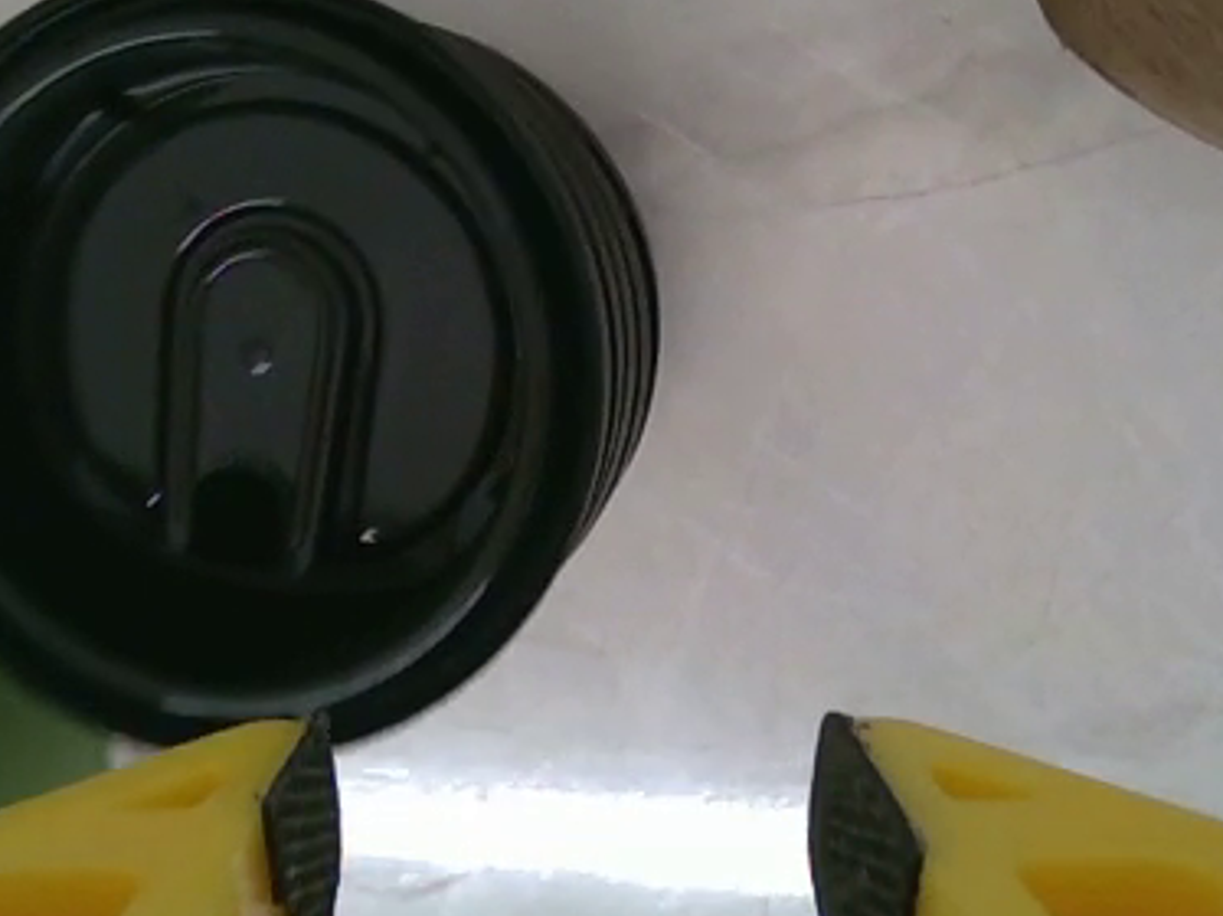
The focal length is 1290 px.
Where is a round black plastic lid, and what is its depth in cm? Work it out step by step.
Location: (256, 322)
Edges: (23, 668), (444, 37)
Apparent size = sqrt((444 - 23)**2 + (668 - 37)**2) = 759 px
True size ~ 8.9 cm
Depth = focal length * true size / apparent size = 1290 * 8.9 / 759 = 15.1 cm
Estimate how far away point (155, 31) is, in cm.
14.0
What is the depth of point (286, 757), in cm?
8.2
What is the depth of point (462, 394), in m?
0.160
